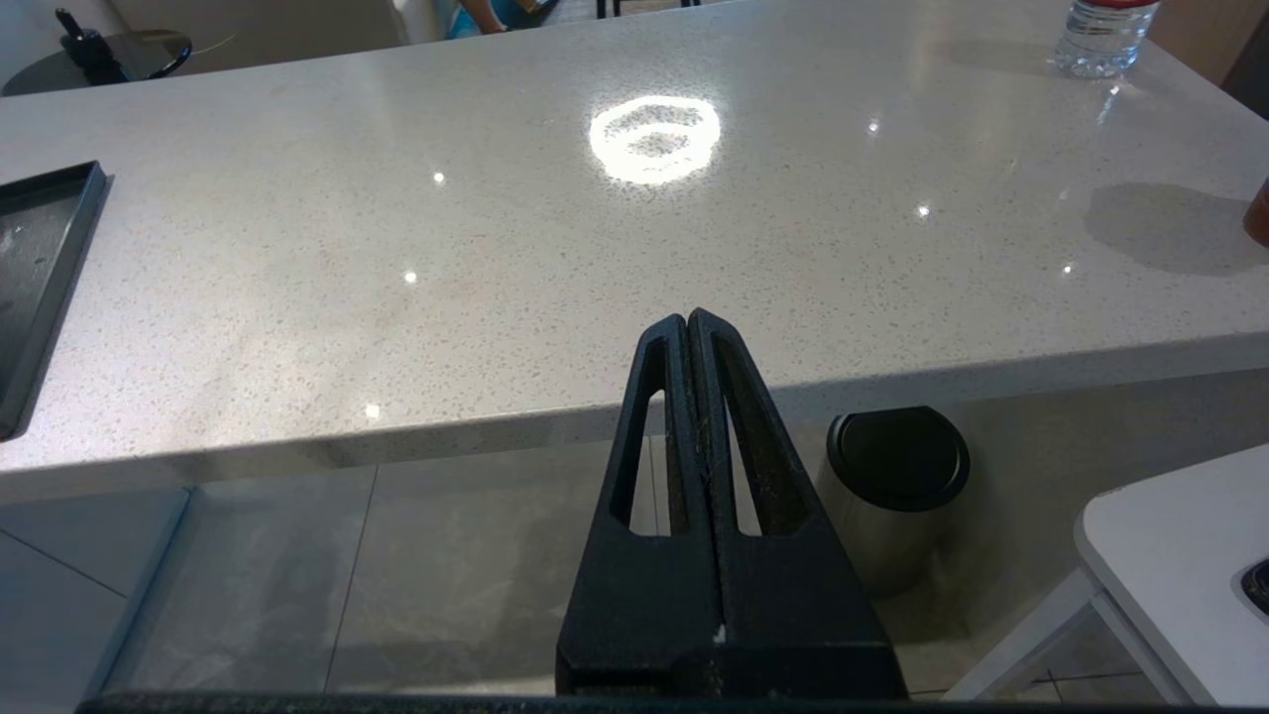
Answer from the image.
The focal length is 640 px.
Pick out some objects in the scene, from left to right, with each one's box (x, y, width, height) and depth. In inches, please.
black tray: [0, 162, 106, 278], 22.4 in
round black table: [0, 30, 191, 66], 59.2 in
trash can: [820, 407, 150, 191], 35.9 in
white stool: [944, 444, 325, 263], 15.2 in
brown cup: [1243, 179, 26, 68], 16.4 in

